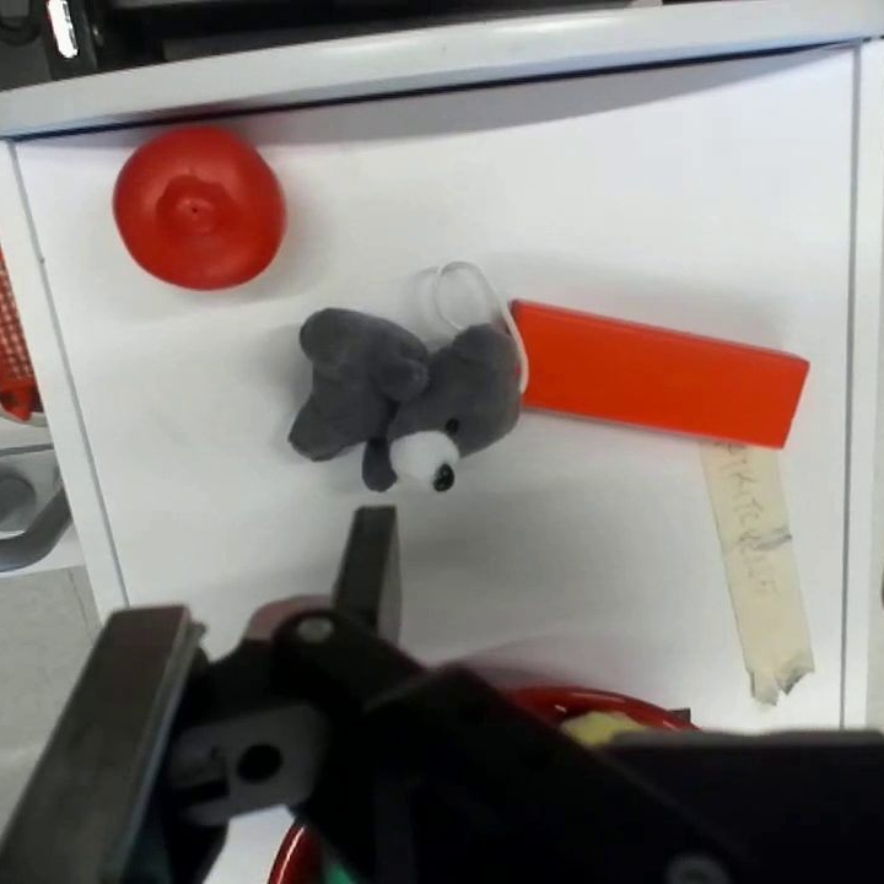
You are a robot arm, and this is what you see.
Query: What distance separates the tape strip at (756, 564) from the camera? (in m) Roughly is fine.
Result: 0.30 metres.
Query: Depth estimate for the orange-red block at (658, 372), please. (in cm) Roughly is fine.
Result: 27 centimetres.
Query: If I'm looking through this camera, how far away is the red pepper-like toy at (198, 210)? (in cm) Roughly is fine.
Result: 21 centimetres.
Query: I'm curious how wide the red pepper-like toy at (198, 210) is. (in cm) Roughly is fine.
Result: 4 centimetres.
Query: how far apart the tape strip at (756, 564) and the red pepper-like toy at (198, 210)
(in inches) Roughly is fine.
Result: 8 inches.
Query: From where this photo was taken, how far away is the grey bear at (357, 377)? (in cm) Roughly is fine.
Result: 24 centimetres.
